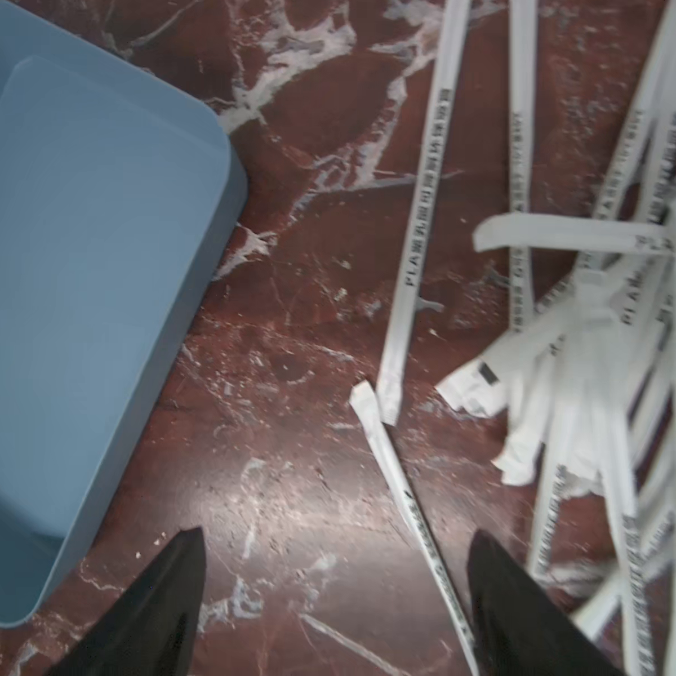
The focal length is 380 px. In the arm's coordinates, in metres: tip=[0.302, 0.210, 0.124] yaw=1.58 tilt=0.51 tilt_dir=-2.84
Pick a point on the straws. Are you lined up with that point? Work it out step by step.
Straws: pixel (582, 340)
Going straight down, the gripper lands at: (365, 440)
Error right in the image ≈ 0.099 m
Error up in the image ≈ 0.050 m
Image right, in the arm's axes = (cos(yaw), sin(yaw)) = (cos(1.58), sin(1.58)) = (-0.009, 1.000)
Image up, in the arm's axes = (-sin(yaw), cos(yaw)) = (-1.000, -0.009)
Move = error right × image right + error up × image up = 0.099 × (-0.009, 1.000) + 0.050 × (-1.000, -0.009) = (-0.051, 0.099) m
Target = tip + move = (0.302, 0.210) + (-0.051, 0.099) = (0.251, 0.309) m
Length of the move = √((-0.051)² + 0.099²) = 0.111 m
Lined up (within 0.02 m)? 0.111 ≥ 0.02, so no
